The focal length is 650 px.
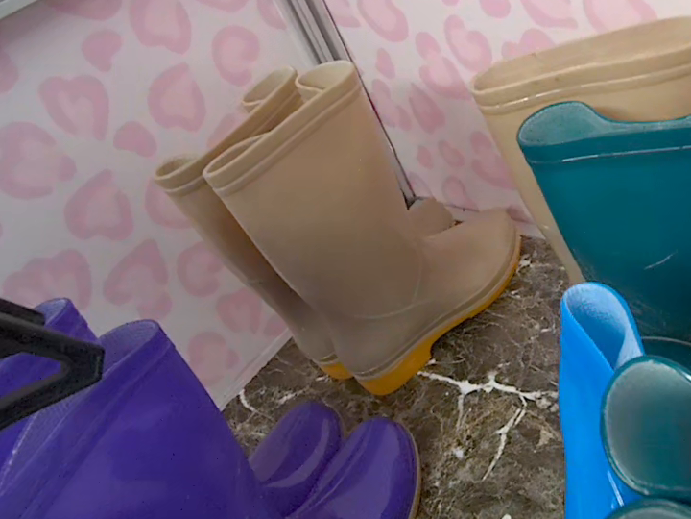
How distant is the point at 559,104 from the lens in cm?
37.4

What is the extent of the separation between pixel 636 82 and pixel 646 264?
11.0 cm

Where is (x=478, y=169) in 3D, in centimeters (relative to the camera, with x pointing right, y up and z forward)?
(16.6, 10.4, 79.6)

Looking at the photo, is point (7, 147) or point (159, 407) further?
point (7, 147)

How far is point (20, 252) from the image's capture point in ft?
2.372

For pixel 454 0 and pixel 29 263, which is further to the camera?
pixel 29 263

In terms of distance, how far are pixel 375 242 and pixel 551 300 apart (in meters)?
0.196

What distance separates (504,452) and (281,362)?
315 mm

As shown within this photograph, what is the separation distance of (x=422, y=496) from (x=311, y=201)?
24.9cm

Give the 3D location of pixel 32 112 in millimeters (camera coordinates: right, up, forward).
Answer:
(-261, 121, 704)

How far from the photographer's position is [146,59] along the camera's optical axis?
29.41 inches

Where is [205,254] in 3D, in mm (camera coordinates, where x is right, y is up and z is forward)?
(-143, 4, 825)

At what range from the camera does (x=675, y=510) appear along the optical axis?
154 mm

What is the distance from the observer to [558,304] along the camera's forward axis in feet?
2.090

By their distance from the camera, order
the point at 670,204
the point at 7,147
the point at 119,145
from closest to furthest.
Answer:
1. the point at 670,204
2. the point at 7,147
3. the point at 119,145

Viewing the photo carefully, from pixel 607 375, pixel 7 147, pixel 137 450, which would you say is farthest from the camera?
pixel 7 147

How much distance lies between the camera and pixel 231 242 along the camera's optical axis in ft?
1.924

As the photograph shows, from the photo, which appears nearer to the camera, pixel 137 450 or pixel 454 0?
pixel 137 450

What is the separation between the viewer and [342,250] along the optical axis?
579mm

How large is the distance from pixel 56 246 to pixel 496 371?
0.436 metres

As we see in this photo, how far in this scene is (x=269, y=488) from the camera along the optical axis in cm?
57.5

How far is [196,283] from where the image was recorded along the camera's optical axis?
824mm

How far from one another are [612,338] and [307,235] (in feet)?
1.125
